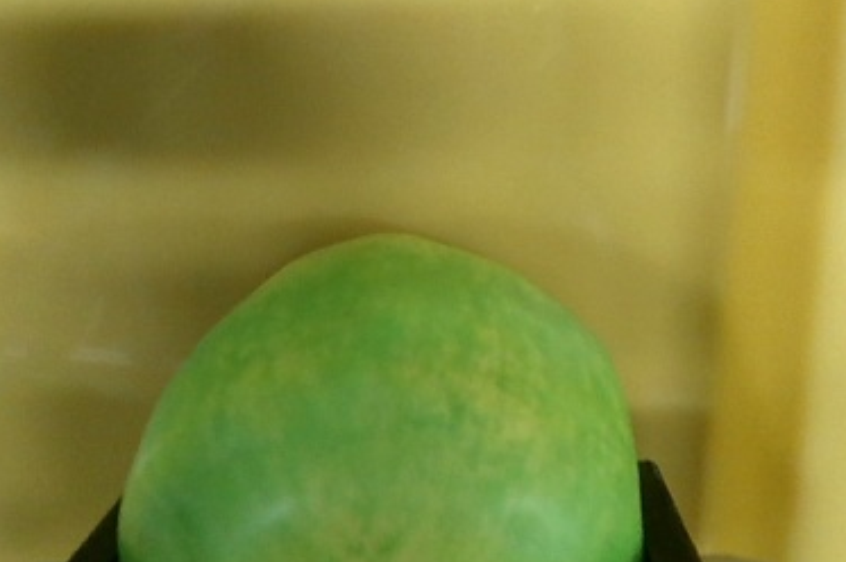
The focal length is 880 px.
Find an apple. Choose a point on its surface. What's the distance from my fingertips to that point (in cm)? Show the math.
Where the fingertips would meet: pixel (399, 492), depth ~ 16.4 cm
Apple: pixel (386, 477), depth ~ 10.4 cm
Ahead = object depth - fingertip depth = 10.4 - 16.4 = -6.0 cm
Right of the fingertips ~ 0.3 cm
Down from the fingertips ~ -2.4 cm
Total distance = sqrt(ahead**2 + right**2 + down**2) = sqrt((-6.0)**2 + 0.3**2 + (-2.4)**2) = 6.5 cm
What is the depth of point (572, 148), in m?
0.152
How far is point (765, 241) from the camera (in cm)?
14.0
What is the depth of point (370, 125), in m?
0.157
